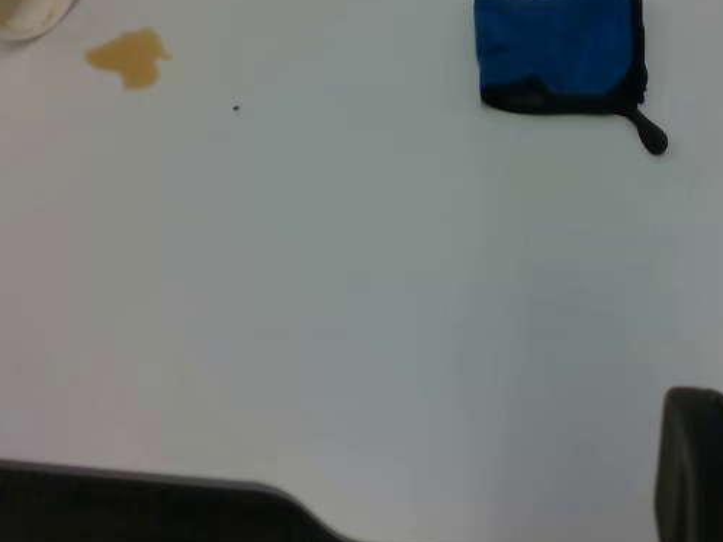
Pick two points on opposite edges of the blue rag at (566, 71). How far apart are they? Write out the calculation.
True size ≈ 10.9 cm
Opposite edges: (480, 73), (644, 70)
Size in pixels = √((644 - 480)² + (73 - 70)²) = 164 px
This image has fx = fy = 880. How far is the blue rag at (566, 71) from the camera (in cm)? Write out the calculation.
Distance = focal length · true size / size in pixels = 880 · 10.9 / 164 = 58.5 cm
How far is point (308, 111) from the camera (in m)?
0.590
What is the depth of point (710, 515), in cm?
9.1
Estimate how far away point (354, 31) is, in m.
0.626
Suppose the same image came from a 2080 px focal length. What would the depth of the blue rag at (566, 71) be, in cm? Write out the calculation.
Distance = focal length · true size / size in pixels = 2080 · 10.9 / 164 = 138.2 cm
